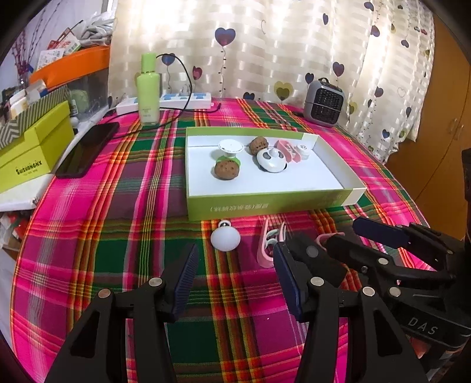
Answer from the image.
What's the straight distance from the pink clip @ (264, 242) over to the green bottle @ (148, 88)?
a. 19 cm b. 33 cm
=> b. 33 cm
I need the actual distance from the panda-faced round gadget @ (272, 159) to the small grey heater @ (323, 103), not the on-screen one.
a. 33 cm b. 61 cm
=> a. 33 cm
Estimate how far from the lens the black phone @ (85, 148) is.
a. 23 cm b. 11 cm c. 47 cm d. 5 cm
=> a. 23 cm
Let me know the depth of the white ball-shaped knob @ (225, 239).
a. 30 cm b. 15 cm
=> b. 15 cm
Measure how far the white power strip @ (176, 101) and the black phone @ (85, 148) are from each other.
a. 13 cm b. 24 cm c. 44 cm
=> b. 24 cm
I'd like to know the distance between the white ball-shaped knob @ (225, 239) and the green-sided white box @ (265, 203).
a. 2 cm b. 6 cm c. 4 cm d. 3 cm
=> b. 6 cm
